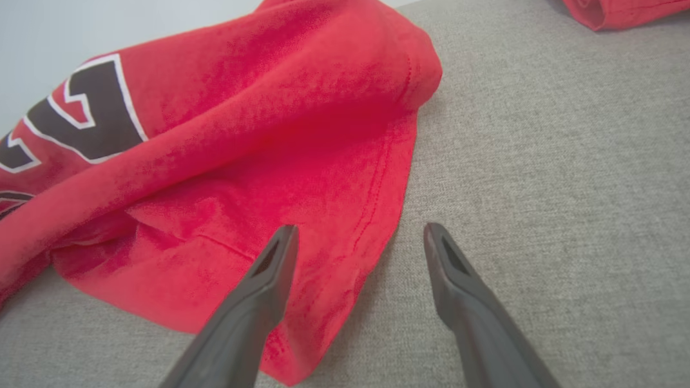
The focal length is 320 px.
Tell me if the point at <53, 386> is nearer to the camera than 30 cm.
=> Yes
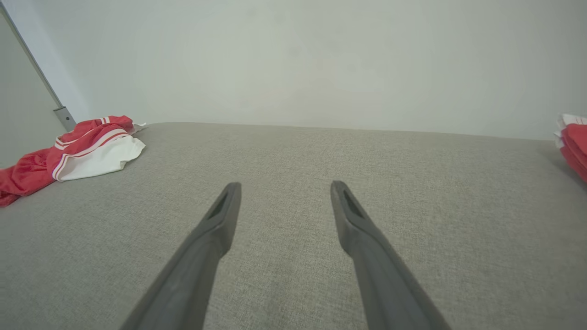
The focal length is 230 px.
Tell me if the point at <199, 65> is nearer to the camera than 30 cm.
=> No
